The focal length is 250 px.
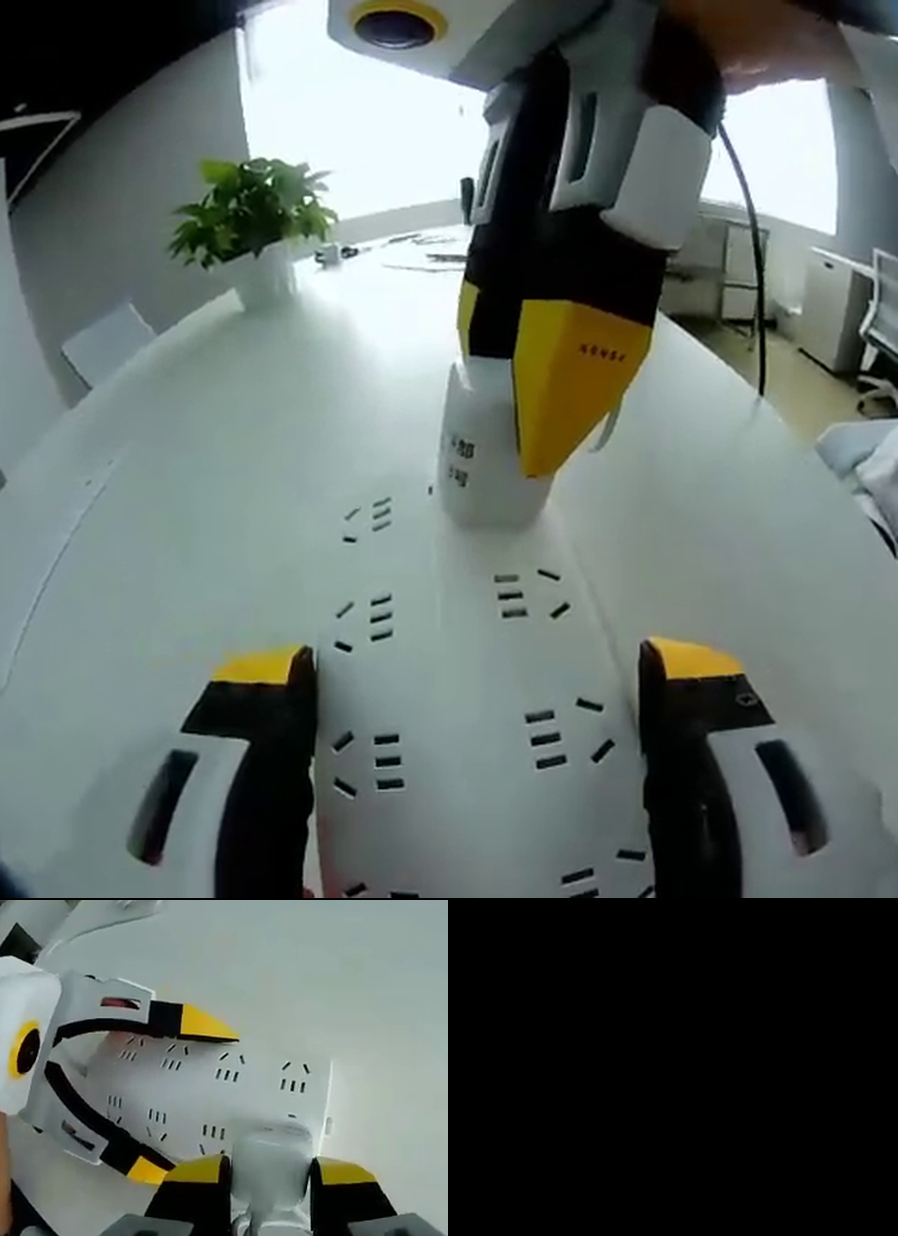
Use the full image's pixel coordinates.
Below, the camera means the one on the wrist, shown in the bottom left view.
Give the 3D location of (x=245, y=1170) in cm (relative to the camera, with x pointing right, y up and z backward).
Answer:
(0.8, -4.5, -10.6)

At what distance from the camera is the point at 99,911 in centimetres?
37.1

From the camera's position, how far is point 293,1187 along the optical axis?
0.10 meters

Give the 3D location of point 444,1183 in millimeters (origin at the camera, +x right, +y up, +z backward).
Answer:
(162, -94, -125)

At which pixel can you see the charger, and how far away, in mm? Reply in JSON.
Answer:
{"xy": [271, 1159], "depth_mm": 103}

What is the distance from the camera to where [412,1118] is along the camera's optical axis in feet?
0.49

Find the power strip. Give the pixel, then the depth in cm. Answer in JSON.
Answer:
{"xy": [208, 1095], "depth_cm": 17.4}

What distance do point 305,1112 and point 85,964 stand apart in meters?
0.35

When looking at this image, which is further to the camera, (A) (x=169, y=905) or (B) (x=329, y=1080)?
(A) (x=169, y=905)

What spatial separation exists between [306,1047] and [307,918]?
15.3 cm

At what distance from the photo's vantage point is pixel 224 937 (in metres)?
0.25

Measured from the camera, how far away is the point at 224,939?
0.25m

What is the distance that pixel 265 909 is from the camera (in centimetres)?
25.1

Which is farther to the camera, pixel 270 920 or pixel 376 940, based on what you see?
pixel 270 920

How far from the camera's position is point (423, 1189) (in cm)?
13.1

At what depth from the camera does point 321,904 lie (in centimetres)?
23.5

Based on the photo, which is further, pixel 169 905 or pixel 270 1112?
pixel 169 905

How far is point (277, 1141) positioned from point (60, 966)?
43.6cm

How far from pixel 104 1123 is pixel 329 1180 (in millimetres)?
140
